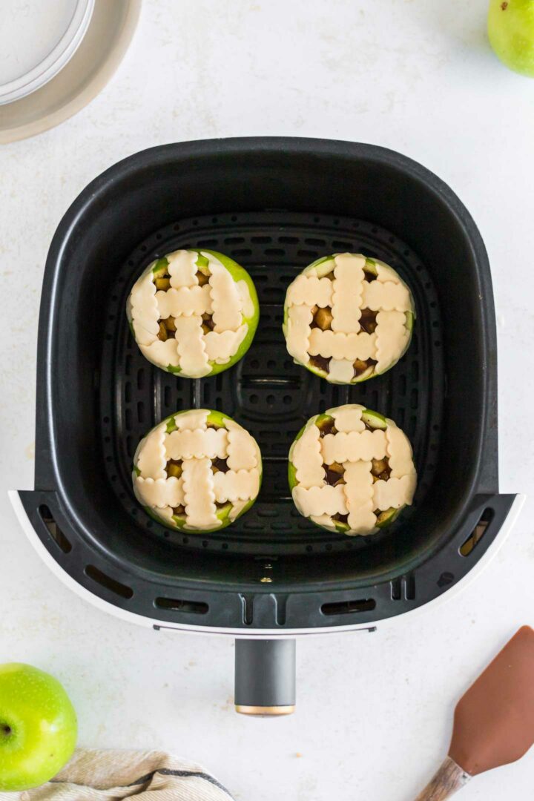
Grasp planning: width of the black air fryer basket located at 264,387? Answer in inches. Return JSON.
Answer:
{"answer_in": 9.8}
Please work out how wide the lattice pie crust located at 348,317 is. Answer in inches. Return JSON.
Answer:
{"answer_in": 2.9}
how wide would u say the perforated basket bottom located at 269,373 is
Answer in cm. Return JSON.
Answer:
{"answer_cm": 22.1}
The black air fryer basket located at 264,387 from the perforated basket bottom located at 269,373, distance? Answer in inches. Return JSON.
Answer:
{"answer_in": 0.3}
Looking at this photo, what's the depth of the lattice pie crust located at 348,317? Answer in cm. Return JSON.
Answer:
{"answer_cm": 67.4}
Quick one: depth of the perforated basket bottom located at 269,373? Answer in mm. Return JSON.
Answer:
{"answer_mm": 706}
